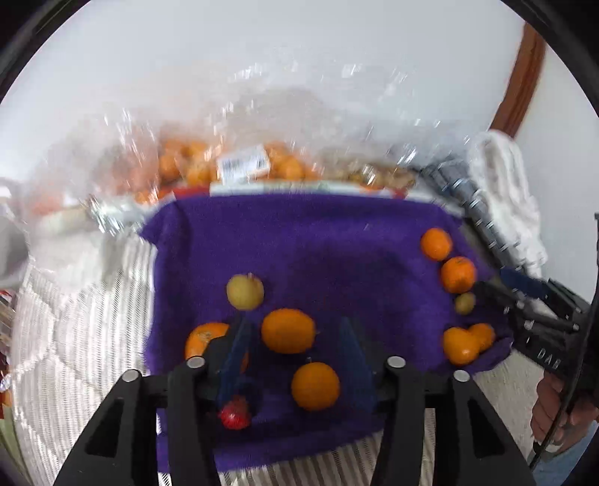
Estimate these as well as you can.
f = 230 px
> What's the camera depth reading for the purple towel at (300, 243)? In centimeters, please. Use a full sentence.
The camera is separated from the purple towel at (300, 243) by 21.5 centimeters.
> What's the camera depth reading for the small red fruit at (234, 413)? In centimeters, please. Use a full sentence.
The camera is separated from the small red fruit at (234, 413) by 10.8 centimeters.
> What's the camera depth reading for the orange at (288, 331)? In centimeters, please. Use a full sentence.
The camera is separated from the orange at (288, 331) by 14.1 centimeters.
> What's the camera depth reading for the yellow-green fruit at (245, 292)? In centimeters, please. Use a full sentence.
The camera is separated from the yellow-green fruit at (245, 292) by 15.3 centimeters.
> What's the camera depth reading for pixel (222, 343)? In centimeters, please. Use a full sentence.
The camera is separated from pixel (222, 343) by 8.5 centimeters.
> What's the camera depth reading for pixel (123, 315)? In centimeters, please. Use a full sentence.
The camera is separated from pixel (123, 315) by 14.7 centimeters.
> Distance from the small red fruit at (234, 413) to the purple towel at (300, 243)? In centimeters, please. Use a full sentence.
The distance separating the purple towel at (300, 243) and the small red fruit at (234, 413) is roughly 15.4 centimeters.
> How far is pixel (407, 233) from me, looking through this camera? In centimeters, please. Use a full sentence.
Along the camera's viewing axis, pixel (407, 233) is 25.3 centimeters out.
